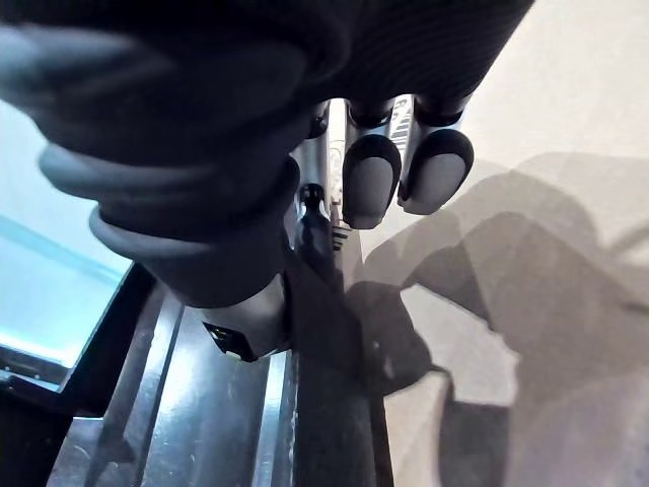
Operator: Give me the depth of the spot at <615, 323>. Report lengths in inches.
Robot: Estimated at 4.0 inches.
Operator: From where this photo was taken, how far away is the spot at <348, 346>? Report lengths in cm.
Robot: About 12.3 centimetres from the camera.
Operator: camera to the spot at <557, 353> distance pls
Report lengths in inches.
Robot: Roughly 4.3 inches.
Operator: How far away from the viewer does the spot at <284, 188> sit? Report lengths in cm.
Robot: About 6.6 centimetres.
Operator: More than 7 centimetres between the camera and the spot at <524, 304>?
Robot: Yes.
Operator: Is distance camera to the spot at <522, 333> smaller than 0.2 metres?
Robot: Yes.
